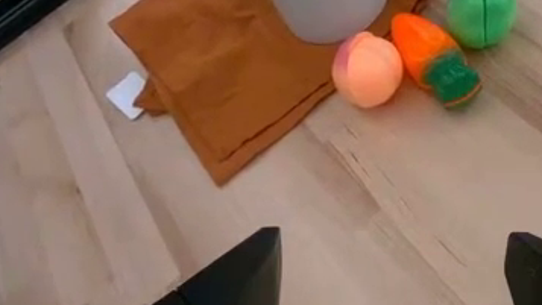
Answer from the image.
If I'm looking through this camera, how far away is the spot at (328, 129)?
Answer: ~371 millimetres
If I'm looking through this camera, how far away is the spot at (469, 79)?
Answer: ~309 millimetres
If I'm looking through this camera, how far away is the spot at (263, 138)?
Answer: ~390 millimetres
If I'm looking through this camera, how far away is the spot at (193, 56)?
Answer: ~451 millimetres
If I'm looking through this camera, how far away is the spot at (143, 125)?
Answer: ~459 millimetres
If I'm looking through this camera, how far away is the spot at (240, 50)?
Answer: ~443 millimetres
